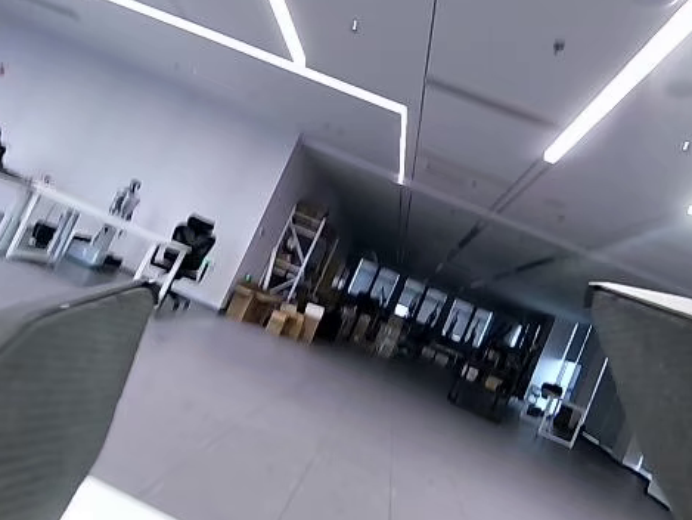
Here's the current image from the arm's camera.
pixel (672, 497) distance from viewpoint - 67 mm
point-to-point distance pixel (672, 497)–pixel (62, 374) - 95 mm
camera-to-pixel (40, 308) distance - 65 mm
pixel (45, 303) depth estimate - 66 mm
pixel (12, 476) depth - 60 mm
pixel (36, 377) camera distance - 63 mm
